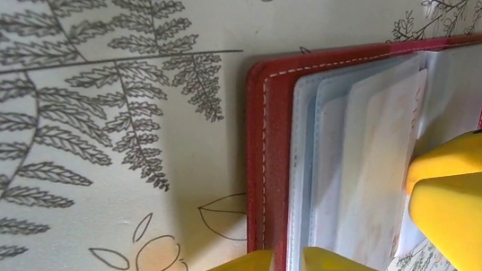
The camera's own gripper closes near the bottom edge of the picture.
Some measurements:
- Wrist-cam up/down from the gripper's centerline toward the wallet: up
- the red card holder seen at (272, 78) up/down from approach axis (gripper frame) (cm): 4.9 up
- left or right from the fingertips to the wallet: right
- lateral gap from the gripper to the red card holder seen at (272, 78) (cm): 0.4 left
